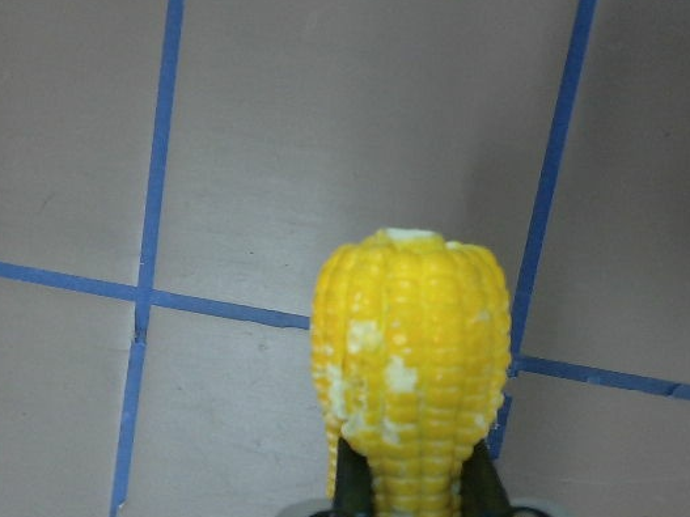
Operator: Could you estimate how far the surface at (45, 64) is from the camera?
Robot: 36.7 centimetres.
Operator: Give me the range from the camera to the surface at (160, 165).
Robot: 36.9 centimetres.
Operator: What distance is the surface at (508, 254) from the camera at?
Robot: 35.7 centimetres.
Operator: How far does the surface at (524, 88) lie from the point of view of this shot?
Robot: 34.1 centimetres.
